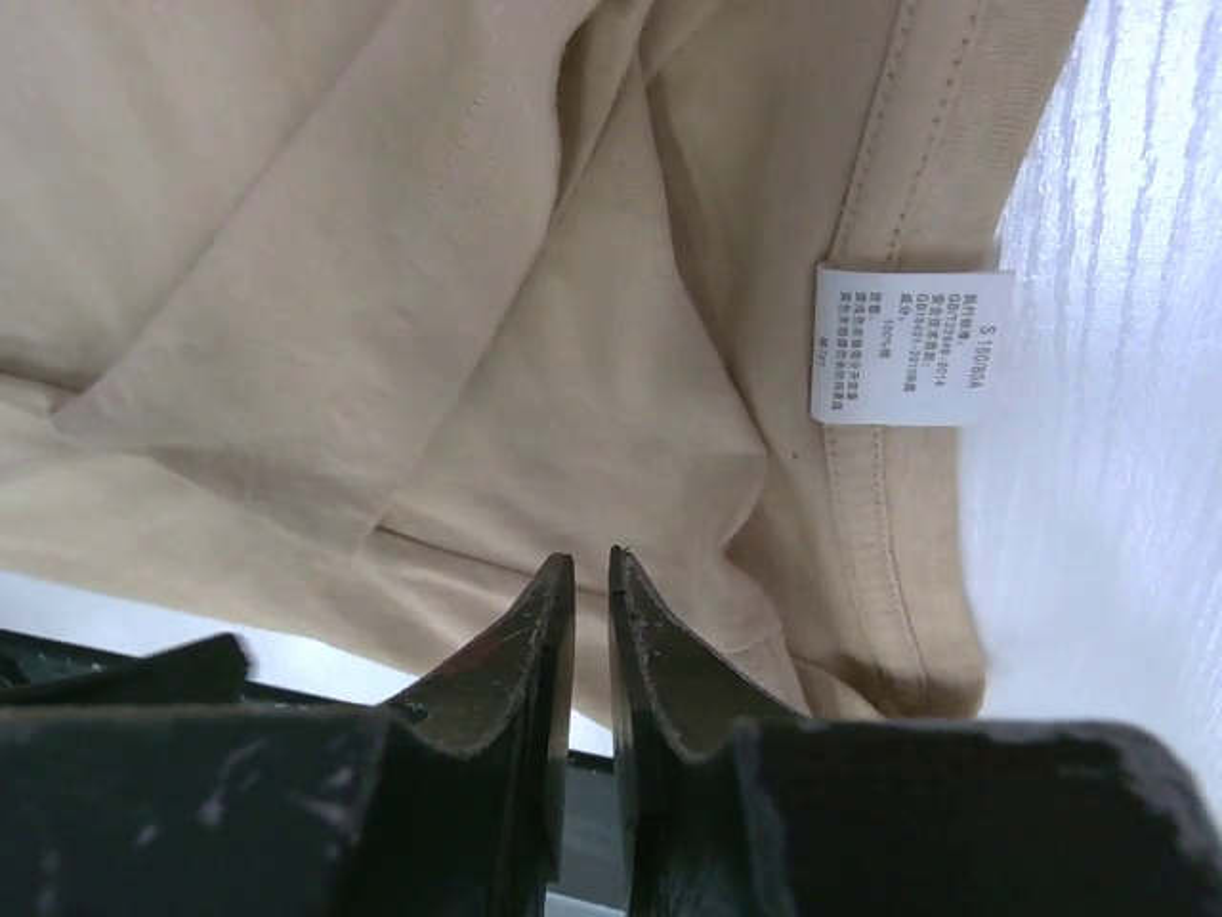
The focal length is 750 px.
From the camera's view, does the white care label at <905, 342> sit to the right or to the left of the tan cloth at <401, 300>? right
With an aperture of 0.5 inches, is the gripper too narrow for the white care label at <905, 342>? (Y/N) Y
